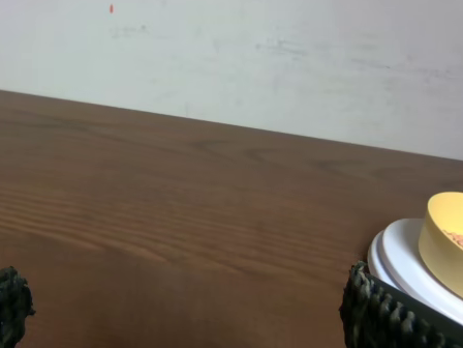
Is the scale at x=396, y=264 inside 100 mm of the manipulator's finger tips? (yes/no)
no
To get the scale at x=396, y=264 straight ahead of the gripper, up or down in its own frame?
down
